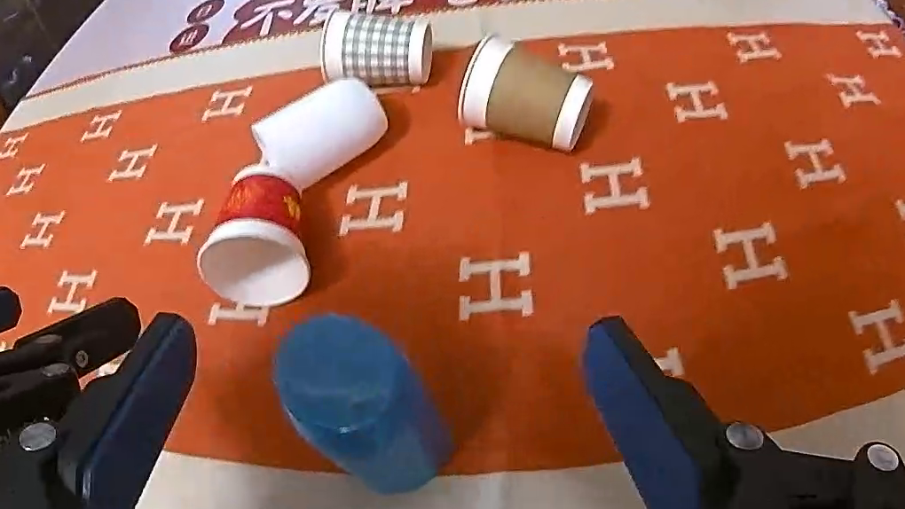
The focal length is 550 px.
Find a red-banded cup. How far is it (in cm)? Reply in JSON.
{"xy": [259, 243], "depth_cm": 35.0}
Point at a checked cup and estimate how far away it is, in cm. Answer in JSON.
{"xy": [376, 48], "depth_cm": 46.6}
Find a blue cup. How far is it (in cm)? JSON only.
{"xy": [357, 406], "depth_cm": 20.8}
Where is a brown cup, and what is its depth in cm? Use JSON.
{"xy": [525, 94], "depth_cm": 38.2}
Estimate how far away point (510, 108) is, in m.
0.389
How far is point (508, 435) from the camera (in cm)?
27.8
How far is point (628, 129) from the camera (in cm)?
40.8
